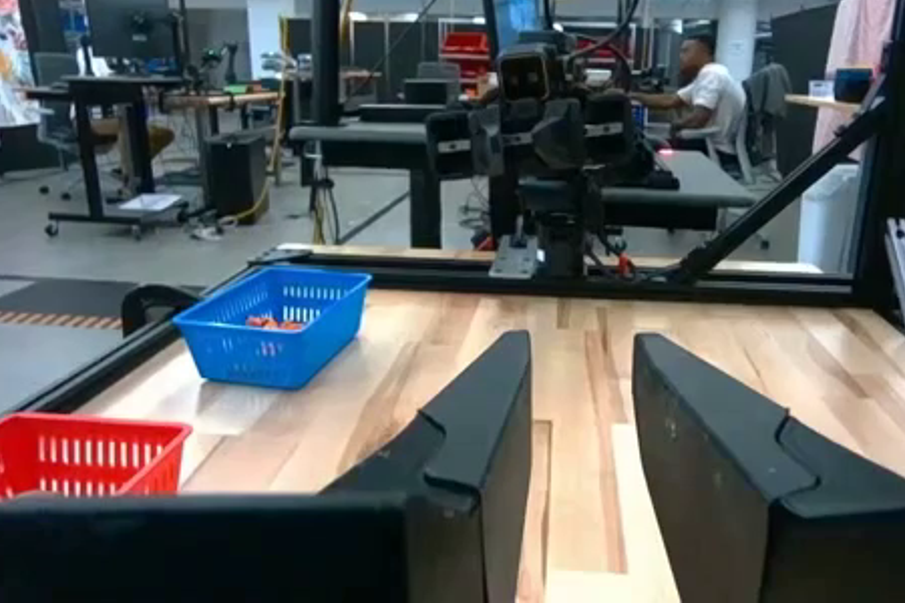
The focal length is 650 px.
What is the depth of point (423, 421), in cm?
7.3
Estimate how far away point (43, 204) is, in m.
4.596
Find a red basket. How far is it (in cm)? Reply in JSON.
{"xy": [73, 455], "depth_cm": 36.8}
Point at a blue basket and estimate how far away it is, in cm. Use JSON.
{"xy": [270, 358], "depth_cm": 51.3}
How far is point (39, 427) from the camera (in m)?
0.368
